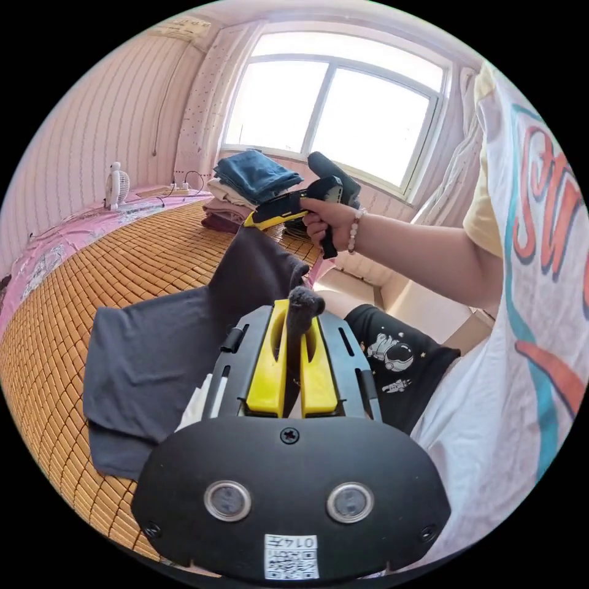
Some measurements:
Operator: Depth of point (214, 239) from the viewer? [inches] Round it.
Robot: 25 inches.
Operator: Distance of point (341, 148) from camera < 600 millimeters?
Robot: No.
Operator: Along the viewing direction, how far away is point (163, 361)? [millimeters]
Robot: 254 millimeters.
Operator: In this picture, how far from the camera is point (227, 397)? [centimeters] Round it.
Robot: 6 centimeters.
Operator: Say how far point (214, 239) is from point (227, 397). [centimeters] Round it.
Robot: 71 centimeters.
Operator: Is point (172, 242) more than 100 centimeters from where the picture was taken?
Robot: No.
